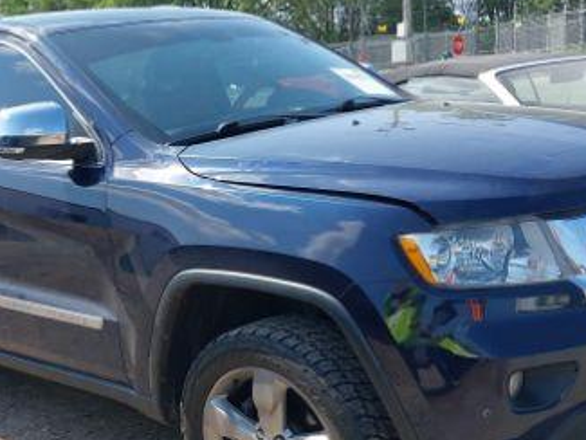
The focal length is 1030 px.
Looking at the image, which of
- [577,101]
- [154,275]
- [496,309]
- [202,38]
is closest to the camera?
[496,309]

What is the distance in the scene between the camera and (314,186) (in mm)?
3030

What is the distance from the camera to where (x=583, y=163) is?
3.09 metres

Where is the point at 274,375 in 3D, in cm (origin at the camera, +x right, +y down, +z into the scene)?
(-5, 48, 311)

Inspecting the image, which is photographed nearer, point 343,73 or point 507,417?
point 507,417

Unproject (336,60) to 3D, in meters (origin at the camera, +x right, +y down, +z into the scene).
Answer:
(0.19, -0.71, 4.69)

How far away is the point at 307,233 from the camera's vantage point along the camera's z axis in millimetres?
2969

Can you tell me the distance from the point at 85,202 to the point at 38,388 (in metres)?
2.02

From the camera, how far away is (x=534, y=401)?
2824mm

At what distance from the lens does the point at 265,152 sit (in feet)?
10.9

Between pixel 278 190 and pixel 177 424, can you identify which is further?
pixel 177 424

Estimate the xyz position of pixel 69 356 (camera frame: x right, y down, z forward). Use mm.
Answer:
(-856, 520, 3855)

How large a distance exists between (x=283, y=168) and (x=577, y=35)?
133 ft

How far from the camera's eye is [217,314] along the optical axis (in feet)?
11.4

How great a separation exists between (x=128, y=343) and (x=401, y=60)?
2551 cm

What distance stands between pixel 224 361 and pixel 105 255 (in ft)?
2.13

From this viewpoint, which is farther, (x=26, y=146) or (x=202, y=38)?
(x=202, y=38)

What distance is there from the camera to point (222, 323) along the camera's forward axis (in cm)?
351

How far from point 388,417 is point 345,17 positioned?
251ft

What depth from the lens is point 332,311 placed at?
2917 mm

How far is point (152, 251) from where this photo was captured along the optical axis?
11.1 feet

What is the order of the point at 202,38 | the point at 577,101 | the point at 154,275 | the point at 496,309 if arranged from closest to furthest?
the point at 496,309 < the point at 154,275 < the point at 202,38 < the point at 577,101

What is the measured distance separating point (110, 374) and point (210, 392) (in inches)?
22.9
